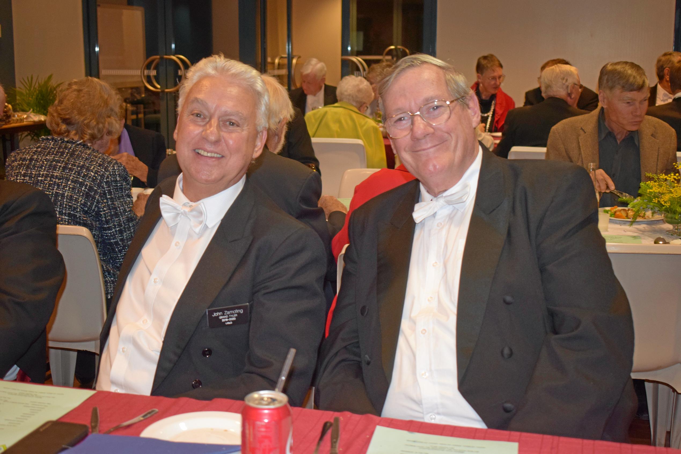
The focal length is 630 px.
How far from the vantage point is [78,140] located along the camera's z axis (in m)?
3.00

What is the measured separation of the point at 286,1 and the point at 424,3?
2.14 m

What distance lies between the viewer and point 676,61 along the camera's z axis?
4984 millimetres

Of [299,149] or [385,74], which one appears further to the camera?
[299,149]

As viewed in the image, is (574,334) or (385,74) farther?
(385,74)

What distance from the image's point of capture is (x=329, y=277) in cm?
252

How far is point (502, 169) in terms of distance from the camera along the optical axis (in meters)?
1.67

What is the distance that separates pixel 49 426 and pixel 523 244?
110 centimetres

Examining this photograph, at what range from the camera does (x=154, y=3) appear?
8.91 metres

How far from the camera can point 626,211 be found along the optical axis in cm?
309

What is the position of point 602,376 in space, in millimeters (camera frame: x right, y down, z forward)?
(606, 347, 1462)

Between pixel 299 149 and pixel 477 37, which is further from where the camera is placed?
pixel 477 37

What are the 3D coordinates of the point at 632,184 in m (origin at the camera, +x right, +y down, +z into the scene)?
(1.74, -0.26, 3.75)

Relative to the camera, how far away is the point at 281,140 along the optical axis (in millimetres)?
3396

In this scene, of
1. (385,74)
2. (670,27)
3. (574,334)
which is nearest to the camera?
(574,334)

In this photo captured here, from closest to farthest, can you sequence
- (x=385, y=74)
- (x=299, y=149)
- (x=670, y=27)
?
1. (x=385, y=74)
2. (x=299, y=149)
3. (x=670, y=27)

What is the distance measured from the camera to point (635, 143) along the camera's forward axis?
3.71 meters

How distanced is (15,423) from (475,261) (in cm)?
105

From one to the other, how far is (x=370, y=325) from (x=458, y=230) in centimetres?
34

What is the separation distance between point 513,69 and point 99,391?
8388mm

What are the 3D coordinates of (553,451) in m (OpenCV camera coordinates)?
(0.37, 0.39, 1.10)

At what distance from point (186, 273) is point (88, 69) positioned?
8.01m

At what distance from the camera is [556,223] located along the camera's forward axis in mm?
1551
